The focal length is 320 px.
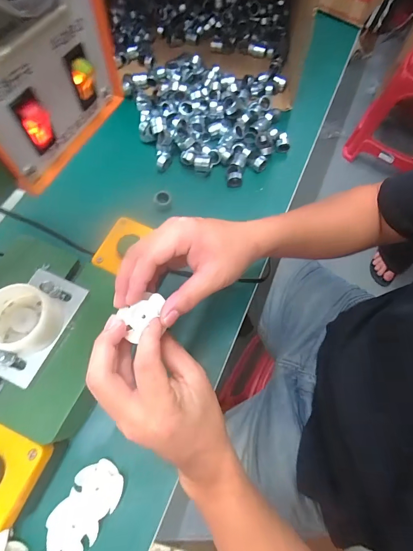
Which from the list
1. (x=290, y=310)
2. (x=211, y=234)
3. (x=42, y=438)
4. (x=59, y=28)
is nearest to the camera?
(x=59, y=28)

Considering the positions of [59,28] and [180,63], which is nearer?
[59,28]

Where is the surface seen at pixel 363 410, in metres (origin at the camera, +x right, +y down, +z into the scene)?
(0.177, 0.148, 0.361)

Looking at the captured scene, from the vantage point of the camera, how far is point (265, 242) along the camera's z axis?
0.302 meters

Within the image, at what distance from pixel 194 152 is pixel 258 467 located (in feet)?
1.558

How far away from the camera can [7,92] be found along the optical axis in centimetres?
12.6

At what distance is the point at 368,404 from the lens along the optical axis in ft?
1.180

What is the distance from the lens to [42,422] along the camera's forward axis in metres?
0.302

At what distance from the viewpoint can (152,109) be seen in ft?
1.575

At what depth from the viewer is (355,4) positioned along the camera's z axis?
0.585 metres

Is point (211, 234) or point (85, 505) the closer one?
point (211, 234)

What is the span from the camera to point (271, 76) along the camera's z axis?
51.0cm

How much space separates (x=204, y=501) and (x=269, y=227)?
0.243 meters

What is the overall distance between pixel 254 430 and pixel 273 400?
0.055 m

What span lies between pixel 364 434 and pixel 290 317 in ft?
0.728

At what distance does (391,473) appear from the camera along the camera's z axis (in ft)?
0.991

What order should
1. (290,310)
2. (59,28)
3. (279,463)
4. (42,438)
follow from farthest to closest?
(290,310), (279,463), (42,438), (59,28)

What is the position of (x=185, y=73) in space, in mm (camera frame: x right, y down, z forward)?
(-34, -337, 498)

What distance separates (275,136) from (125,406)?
1.402 ft

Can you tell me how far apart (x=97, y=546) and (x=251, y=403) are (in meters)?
0.309

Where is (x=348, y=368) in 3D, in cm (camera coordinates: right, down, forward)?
(17.9, 11.6, 40.2)

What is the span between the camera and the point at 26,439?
299 millimetres

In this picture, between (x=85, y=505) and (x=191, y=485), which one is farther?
(x=85, y=505)
